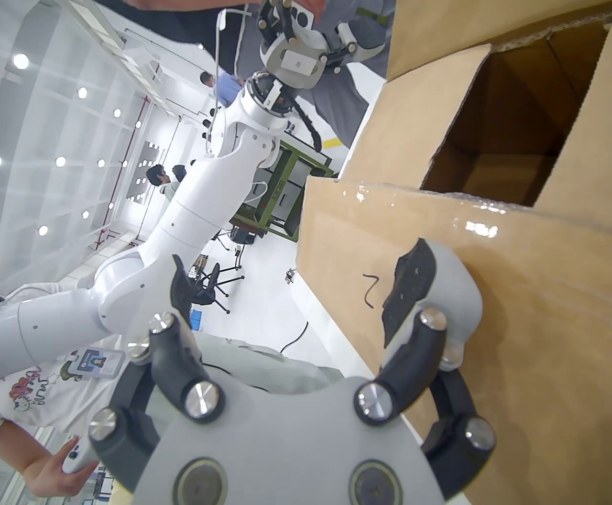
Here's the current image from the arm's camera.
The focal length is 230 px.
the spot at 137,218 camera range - 564 centimetres.
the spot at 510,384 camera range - 8 centimetres.
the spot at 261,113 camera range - 30 centimetres.
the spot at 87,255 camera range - 512 centimetres.
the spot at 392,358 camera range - 7 centimetres.
